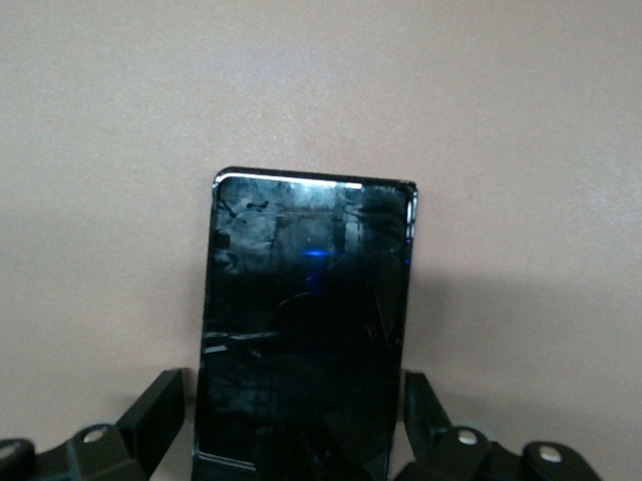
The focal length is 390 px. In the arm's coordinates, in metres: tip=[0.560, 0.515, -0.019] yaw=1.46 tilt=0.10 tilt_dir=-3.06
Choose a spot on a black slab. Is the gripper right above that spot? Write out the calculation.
Black slab: at (305, 321)
Spot straight below the gripper: (297, 383)
Error right in the picture ≈ 0.005 m
Error up in the picture ≈ 0.033 m
Picture right, in the arm's axes = (cos(yaw), sin(yaw)) = (cos(1.46), sin(1.46)) = (0.111, 0.994)
Picture up, in the arm's axes = (-sin(yaw), cos(yaw)) = (-0.994, 0.111)
Move = error right × picture right + error up × picture up = 0.005 × (0.111, 0.994) + 0.033 × (-0.994, 0.111) = (-0.032, 0.009) m
New position = tip + move = (0.560, 0.515) + (-0.032, 0.009) = (0.528, 0.524) m
Length of the move = √((-0.032)² + 0.009²) = 0.033 m
Lined up (within 0.02 m)? 0.033 ≥ 0.02, so no
